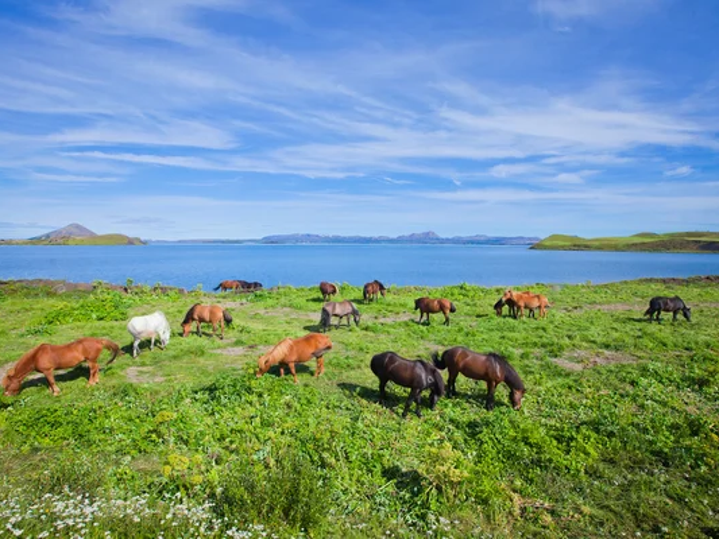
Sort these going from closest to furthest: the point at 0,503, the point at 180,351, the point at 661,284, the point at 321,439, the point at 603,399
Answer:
the point at 0,503 < the point at 321,439 < the point at 603,399 < the point at 180,351 < the point at 661,284

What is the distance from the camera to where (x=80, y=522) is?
17.9 ft

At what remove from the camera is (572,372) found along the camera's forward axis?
1410 cm

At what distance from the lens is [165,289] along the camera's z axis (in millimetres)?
37280

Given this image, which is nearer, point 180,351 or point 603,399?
point 603,399

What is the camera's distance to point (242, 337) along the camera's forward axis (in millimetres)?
18157

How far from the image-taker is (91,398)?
35.9 feet

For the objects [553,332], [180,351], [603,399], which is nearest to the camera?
[603,399]

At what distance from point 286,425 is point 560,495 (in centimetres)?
559

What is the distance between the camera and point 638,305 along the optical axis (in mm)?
29563

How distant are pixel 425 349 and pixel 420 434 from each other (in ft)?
24.7

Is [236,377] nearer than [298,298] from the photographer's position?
Yes

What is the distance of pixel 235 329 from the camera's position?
64.1 feet

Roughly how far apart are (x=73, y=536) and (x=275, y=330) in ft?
47.9

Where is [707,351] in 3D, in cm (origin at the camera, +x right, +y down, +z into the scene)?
(1359, 321, 1618)

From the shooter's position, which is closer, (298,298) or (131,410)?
(131,410)

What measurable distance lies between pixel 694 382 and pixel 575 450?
740 cm

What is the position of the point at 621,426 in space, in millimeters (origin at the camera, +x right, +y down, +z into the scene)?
(6017, 3632, 9470)

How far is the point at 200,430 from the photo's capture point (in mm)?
8878

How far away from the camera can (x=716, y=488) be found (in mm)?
7458

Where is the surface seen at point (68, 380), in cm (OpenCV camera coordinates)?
(-923, 353, 1248)

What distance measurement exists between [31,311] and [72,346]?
1579 cm

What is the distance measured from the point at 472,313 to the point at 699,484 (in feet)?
58.1
